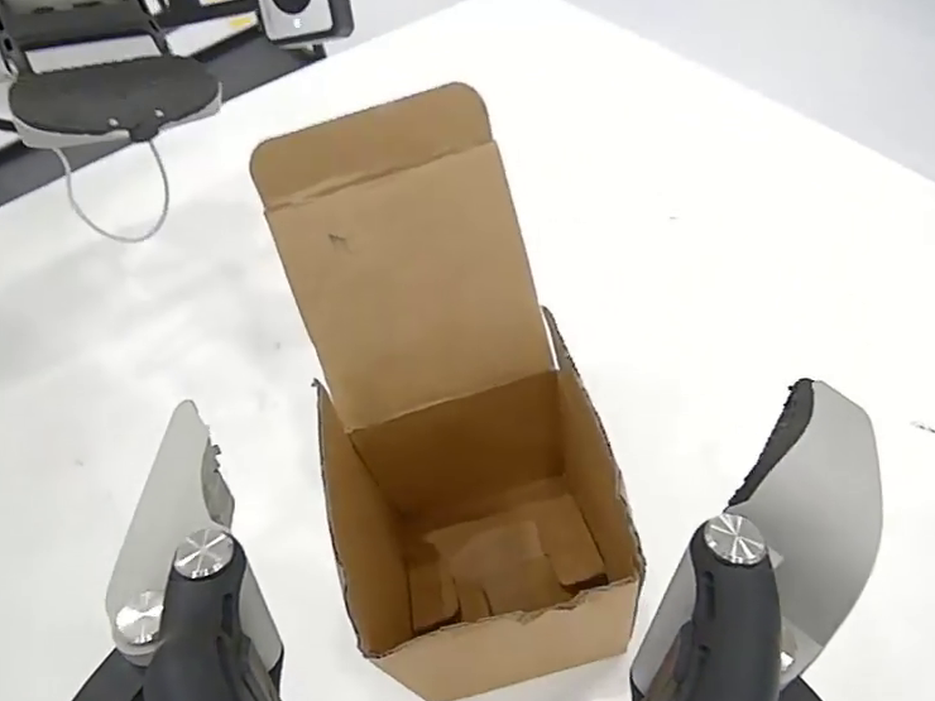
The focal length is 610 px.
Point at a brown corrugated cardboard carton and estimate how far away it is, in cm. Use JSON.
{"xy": [487, 548], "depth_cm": 26.9}
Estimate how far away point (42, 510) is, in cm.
32.8
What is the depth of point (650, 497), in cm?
27.3
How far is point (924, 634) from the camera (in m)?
0.221
